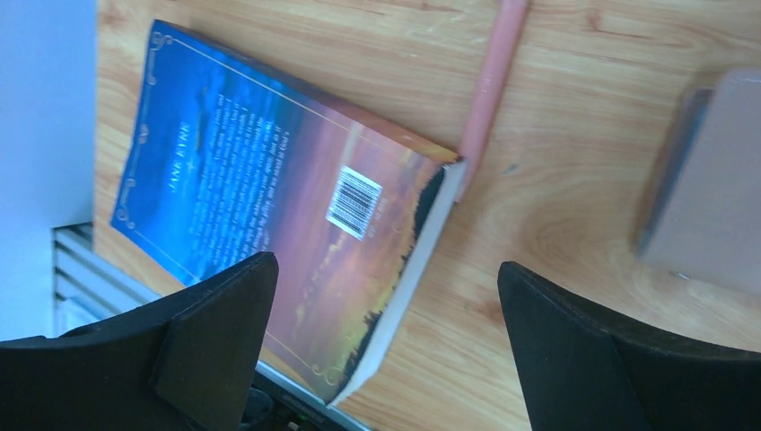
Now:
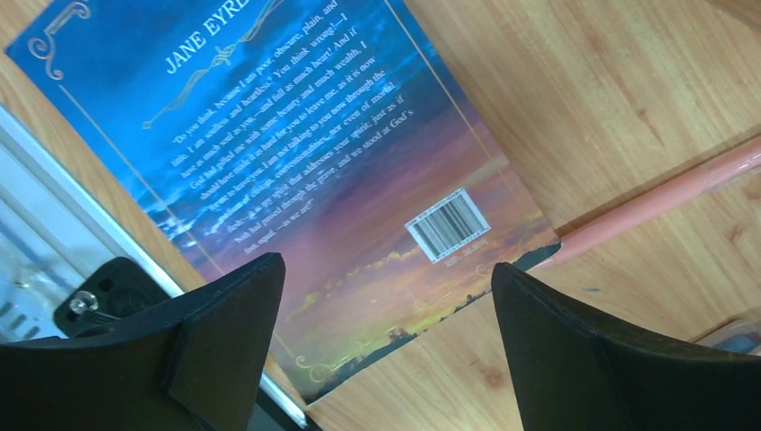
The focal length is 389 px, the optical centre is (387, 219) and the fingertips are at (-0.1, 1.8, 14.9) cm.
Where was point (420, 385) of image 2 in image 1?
[438, 355]
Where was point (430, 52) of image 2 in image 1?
[277, 85]
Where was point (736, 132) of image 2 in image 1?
out of view
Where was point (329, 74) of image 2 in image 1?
[238, 139]
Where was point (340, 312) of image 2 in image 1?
[323, 316]
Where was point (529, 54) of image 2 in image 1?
[324, 38]
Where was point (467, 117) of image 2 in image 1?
[318, 111]
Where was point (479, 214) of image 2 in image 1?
[367, 179]
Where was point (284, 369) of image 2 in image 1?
[305, 378]
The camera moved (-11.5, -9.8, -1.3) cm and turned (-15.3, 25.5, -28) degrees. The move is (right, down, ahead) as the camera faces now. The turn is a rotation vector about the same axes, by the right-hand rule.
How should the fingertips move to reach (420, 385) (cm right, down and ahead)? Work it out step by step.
In image 1: (438, 355)
Lens distortion: small
Without the rotation = (438, 355) rotated by (15.3, -25.5, 28) degrees = (221, 219)
Disparity in x = 221 - 420 = -199 px
Pixels from centre = 221 - 387 = -166 px
Depth = (focal length * move right - pixels from centre * move ahead) / disparity = (389 * (-11.5) - (-166) * (-1.3)) / (-199) = (-4473.5 - 215.8) / (-199) = -4689.3 / (-199) = 23.6 cm
Right of the camera = (x - centre x) * depth / focal length = (420 - 387) * 23.6 / 389 = 2.0 cm
Down from the camera = (y - centre y) * depth / focal length = (385 - 219) * 23.6 / 389 = 10.1 cm
From the fingertips = (right, down, depth) - fingertips = (2.0, 10.1, 23.6) - (-0.1, 1.8, 14.9) = (2.1, 8.3, 8.7) cm
Between the fingers? no
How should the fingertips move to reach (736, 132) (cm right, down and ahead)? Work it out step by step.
In image 1: out of view, so can't triangulate
Depth by eye: about 17.0 cm
Right of the camera: about 15.5 cm
Down from the camera: about -3.9 cm
From the fingertips = (right, down, depth) - fingertips = (15.5, -3.9, 17.0) - (-0.1, 1.8, 14.9) = (15.6, -5.7, 2.1) cm
Between the fingers? no
